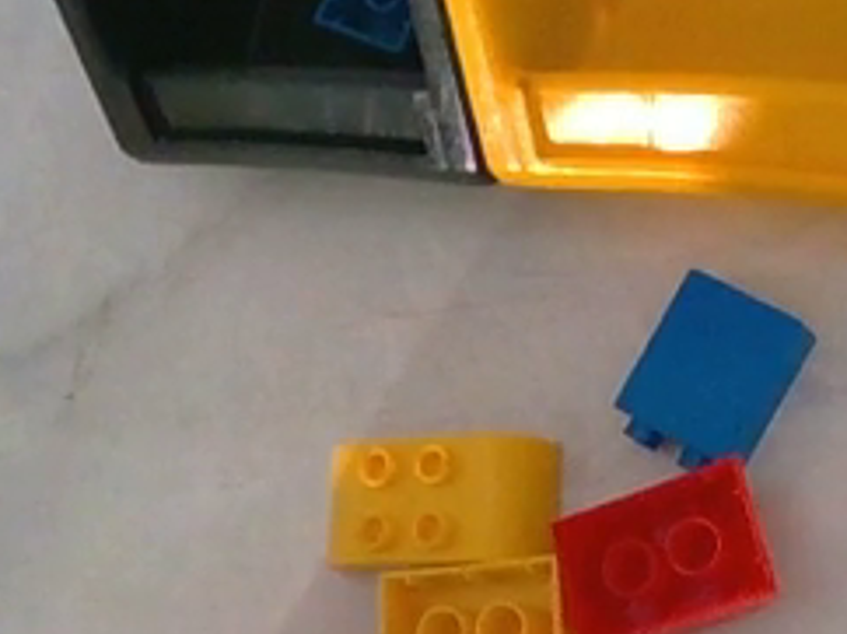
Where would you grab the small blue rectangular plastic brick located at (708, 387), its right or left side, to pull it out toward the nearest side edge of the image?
right
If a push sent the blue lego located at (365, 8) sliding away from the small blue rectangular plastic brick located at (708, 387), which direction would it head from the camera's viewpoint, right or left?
left
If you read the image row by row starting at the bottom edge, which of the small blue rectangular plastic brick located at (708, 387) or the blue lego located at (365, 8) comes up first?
the small blue rectangular plastic brick
